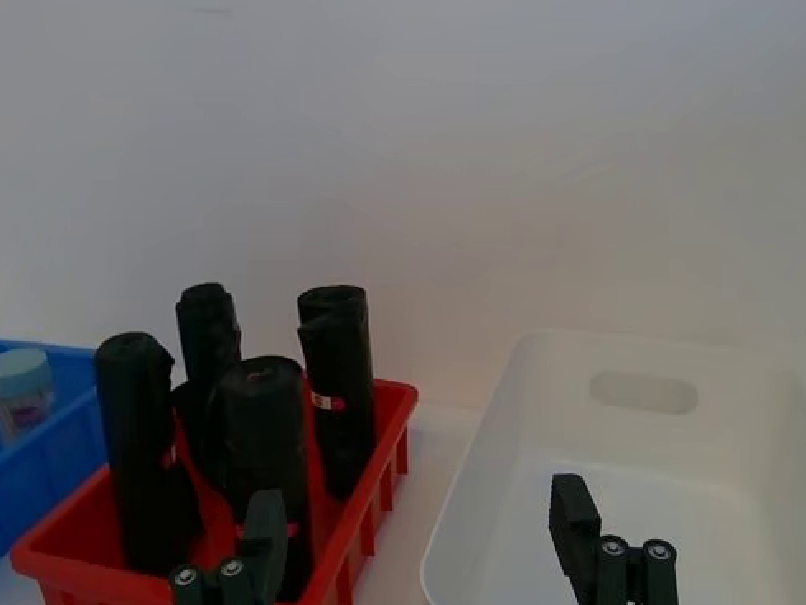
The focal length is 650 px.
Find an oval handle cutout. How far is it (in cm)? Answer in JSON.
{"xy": [620, 389], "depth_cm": 49.4}
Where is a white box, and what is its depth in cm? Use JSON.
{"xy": [699, 447], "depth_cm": 48.5}
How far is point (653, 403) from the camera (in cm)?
48.8
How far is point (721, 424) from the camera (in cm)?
47.2
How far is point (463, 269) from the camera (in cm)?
56.5
